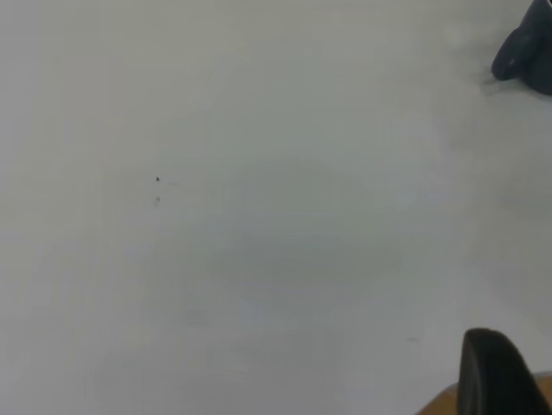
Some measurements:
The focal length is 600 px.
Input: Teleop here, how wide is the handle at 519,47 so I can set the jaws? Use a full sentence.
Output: Measured across, the handle at 519,47 comes to 27 mm.
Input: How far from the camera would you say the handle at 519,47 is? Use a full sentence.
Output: From the look of it, the handle at 519,47 is 529 mm from the camera.
